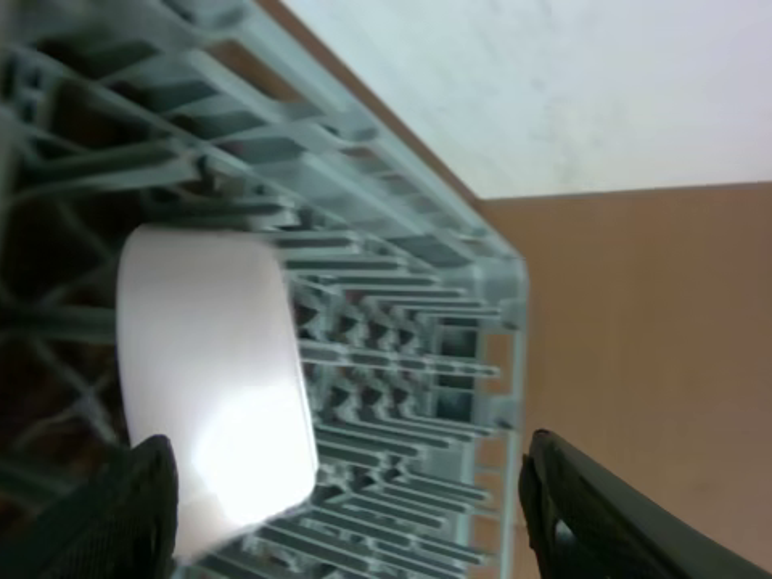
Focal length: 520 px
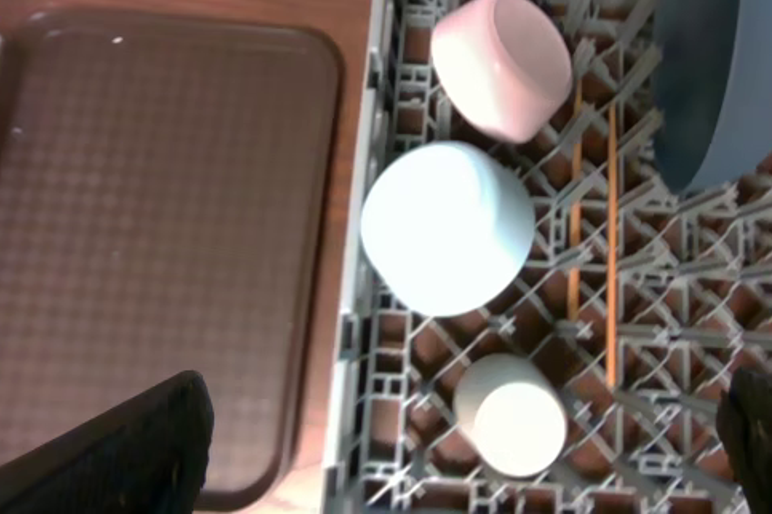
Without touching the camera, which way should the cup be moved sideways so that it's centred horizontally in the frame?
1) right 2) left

2)

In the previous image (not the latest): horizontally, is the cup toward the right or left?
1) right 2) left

2)

